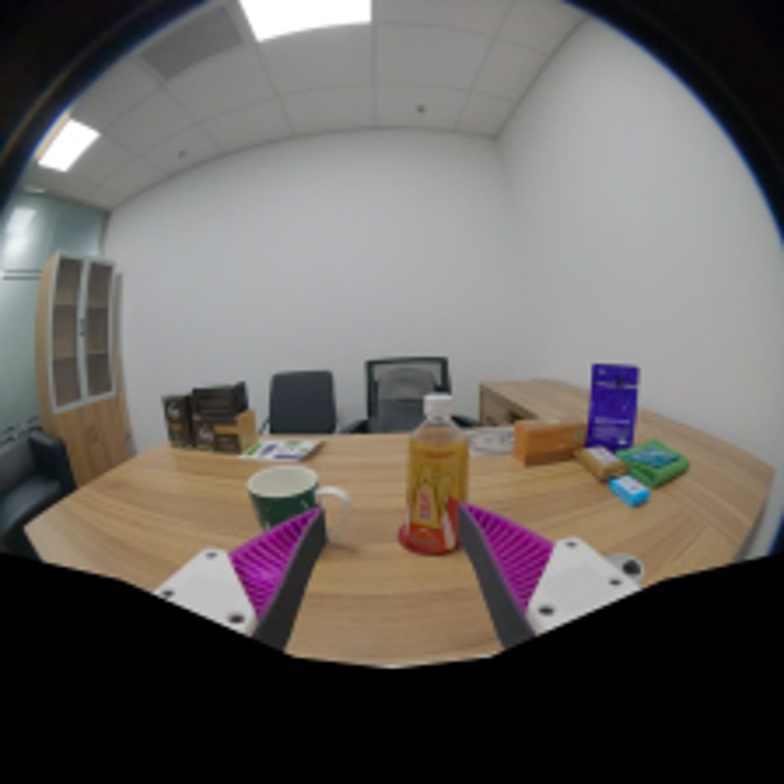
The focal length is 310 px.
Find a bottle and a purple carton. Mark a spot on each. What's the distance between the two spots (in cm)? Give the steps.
Bottle: pixel (435, 488), depth ~ 30.1 cm
Purple carton: pixel (614, 386), depth ~ 52.7 cm
Difference in the image plane ~ 44.0 cm
Depth difference = 52.7 - 30.1 = 22.6 cm
Straight-line distance = sqrt(difference in the image plane**2 + depth difference**2) = sqrt(44.0**2 + 22.6**2) = 49.5 cm
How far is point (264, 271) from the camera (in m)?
1.668
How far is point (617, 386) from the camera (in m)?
0.521
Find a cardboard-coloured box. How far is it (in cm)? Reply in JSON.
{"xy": [537, 442], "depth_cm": 54.0}
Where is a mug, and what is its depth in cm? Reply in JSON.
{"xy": [288, 484], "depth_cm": 36.3}
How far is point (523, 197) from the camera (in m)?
1.496
